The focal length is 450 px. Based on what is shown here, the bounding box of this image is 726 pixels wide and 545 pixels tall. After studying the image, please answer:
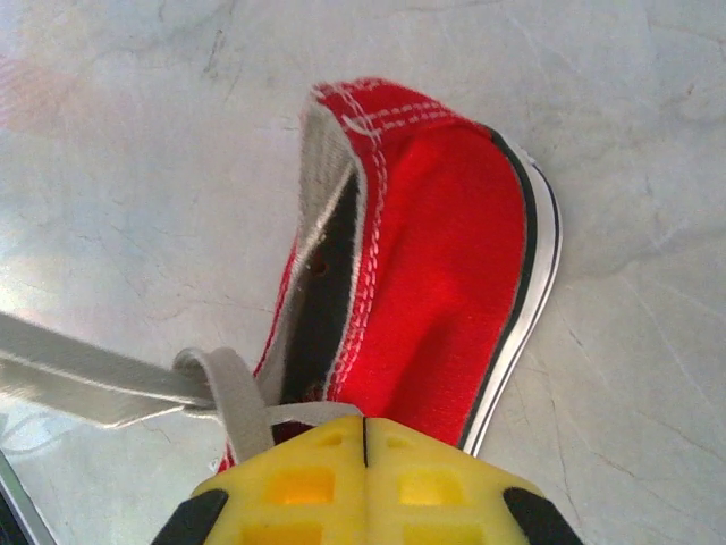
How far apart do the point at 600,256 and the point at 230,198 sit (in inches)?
6.31

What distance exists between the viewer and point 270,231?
7.83 inches

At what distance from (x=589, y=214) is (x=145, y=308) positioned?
23.4 centimetres

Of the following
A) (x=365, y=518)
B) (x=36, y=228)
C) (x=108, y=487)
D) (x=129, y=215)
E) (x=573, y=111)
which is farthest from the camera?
(x=36, y=228)

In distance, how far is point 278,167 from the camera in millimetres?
196

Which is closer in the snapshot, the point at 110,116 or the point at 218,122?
the point at 218,122

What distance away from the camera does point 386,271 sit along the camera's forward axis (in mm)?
100

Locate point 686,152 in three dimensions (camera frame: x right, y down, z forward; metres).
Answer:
(0.085, -0.031, 0.113)

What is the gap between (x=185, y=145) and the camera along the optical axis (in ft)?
0.769

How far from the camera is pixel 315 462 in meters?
0.072

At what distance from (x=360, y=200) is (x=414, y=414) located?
0.060 m

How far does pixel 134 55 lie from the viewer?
0.262 metres

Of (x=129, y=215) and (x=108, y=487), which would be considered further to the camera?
(x=108, y=487)

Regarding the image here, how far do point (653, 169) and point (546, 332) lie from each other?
0.053m

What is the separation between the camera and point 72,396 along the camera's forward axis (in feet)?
0.349

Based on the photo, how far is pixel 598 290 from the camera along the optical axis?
12.5 centimetres

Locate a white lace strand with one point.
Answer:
(307, 412)

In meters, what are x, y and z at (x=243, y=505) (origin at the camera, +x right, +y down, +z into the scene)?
(-0.016, 0.032, 0.060)
